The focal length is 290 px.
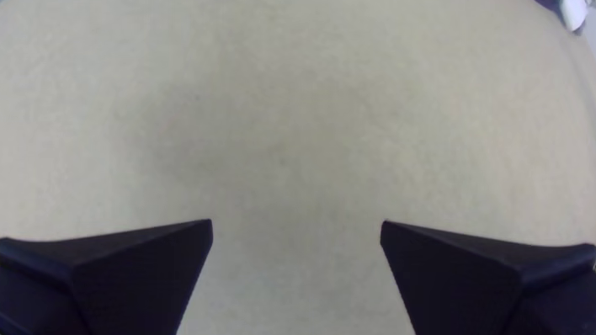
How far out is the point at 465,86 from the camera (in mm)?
233

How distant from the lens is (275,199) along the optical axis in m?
0.183

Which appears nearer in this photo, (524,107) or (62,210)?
(62,210)

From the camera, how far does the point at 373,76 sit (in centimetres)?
21.1

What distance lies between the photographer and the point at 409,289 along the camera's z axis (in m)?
0.085

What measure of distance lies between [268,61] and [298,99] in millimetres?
36

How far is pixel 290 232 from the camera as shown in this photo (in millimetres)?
183

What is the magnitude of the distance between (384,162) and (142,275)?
0.176 m

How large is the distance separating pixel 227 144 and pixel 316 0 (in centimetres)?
14.1

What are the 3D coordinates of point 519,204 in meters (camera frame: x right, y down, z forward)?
(0.226, 0.040, 0.232)

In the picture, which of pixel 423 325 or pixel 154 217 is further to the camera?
pixel 154 217

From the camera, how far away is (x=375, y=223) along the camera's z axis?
7.69 inches

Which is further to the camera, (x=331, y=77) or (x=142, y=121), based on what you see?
(x=331, y=77)

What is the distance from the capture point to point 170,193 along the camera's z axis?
170mm

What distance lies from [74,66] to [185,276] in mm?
191

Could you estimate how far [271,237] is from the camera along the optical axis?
7.07 inches

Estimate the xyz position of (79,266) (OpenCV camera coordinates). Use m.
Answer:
(-0.040, 0.019, 0.040)

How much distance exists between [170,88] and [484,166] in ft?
0.869

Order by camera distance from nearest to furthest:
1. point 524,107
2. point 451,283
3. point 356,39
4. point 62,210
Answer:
point 451,283
point 62,210
point 356,39
point 524,107

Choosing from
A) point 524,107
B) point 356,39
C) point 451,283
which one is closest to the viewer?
point 451,283

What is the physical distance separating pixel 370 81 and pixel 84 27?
0.781ft

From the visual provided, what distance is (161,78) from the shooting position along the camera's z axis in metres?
0.178

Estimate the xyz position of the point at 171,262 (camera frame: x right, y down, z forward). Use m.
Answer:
(-0.037, 0.028, 0.078)
